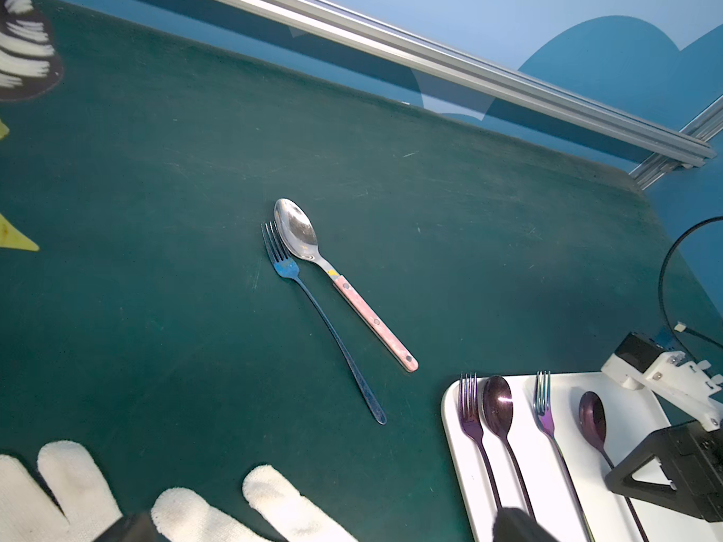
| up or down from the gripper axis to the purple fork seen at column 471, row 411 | down |
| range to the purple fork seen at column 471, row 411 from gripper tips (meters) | 0.278 |
